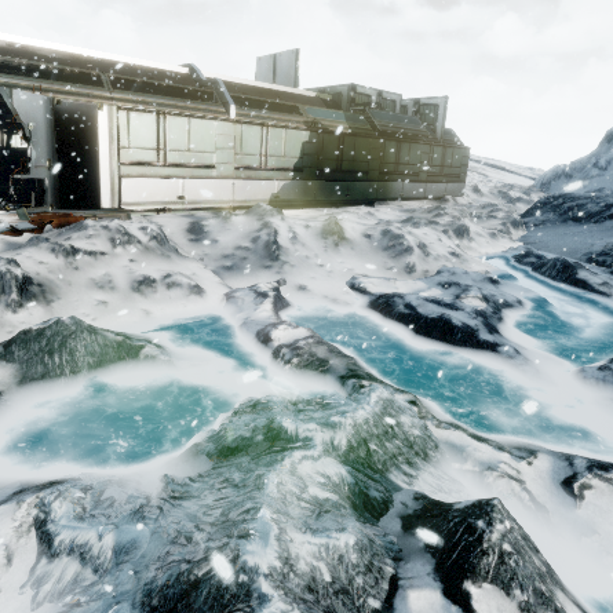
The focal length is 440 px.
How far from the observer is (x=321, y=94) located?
62.0 feet

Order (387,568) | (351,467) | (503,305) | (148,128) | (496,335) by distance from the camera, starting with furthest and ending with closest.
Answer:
1. (148,128)
2. (503,305)
3. (496,335)
4. (351,467)
5. (387,568)

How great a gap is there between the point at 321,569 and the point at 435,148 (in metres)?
20.7

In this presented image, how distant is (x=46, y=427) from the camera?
4845 millimetres

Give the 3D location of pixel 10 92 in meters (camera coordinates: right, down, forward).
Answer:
(-6.27, -4.53, 8.62)

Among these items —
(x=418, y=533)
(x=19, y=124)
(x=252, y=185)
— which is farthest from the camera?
(x=19, y=124)

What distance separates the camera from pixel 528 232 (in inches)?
730

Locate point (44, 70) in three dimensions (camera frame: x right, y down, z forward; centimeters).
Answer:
(-876, -789, 1359)

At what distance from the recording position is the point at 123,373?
5722 millimetres

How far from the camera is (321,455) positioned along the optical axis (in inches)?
151

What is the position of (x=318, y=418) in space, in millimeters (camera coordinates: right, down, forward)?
(109, 1015, 4275)

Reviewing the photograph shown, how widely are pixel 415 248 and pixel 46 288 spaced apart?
8.79 m

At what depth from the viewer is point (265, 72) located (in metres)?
22.4

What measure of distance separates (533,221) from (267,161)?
12.3m

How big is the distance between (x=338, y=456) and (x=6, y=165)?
730 inches

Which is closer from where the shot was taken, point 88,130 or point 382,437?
point 382,437

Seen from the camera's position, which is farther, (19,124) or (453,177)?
(453,177)

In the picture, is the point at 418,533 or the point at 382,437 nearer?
the point at 418,533

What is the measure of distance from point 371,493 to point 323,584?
101 cm

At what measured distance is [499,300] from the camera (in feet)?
30.5

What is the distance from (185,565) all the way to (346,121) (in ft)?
56.1

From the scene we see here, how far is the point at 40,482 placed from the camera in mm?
3828

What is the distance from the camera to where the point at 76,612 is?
284 centimetres
